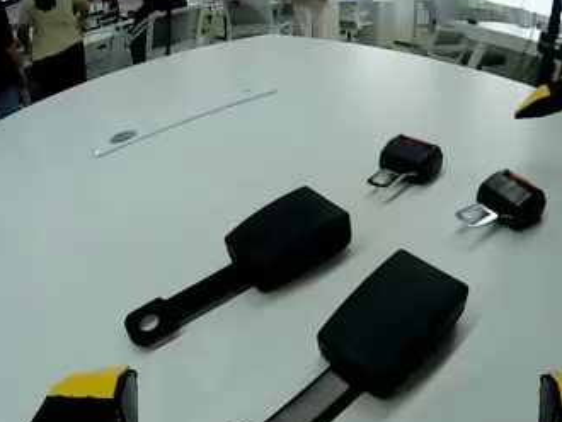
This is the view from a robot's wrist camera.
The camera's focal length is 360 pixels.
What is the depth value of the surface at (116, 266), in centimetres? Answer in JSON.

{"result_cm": 25.5}

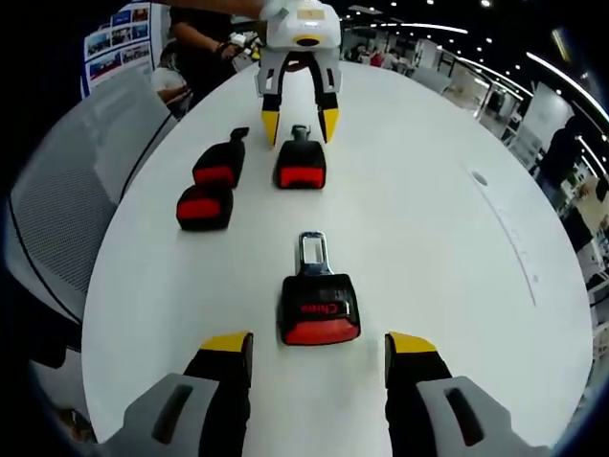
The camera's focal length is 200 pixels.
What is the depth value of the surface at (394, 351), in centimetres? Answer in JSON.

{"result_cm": 7.5}

